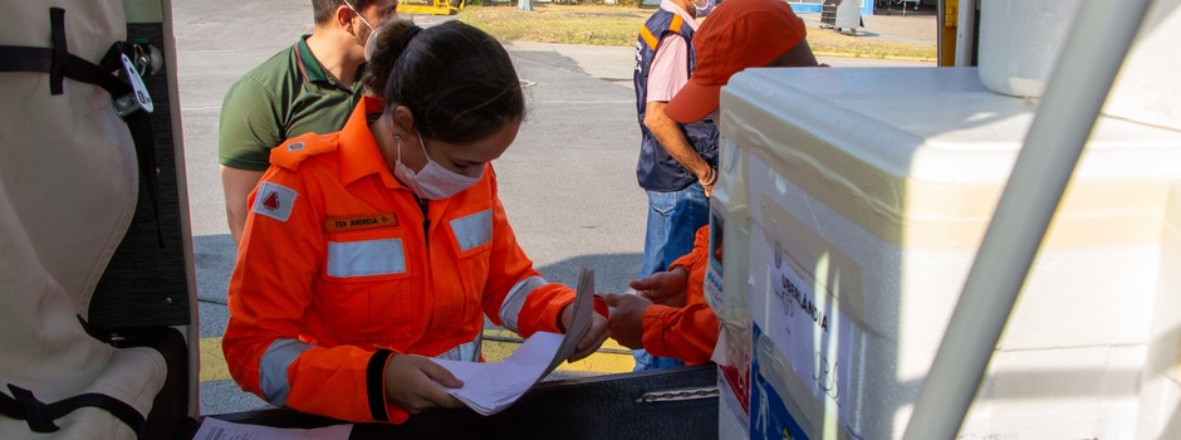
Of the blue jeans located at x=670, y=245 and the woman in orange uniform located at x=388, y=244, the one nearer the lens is the woman in orange uniform.
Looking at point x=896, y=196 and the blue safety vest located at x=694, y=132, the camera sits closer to point x=896, y=196.
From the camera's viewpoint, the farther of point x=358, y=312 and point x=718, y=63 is point x=718, y=63.
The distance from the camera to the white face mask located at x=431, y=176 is 8.3 ft.
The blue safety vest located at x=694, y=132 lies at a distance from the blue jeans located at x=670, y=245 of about 1.0 ft.
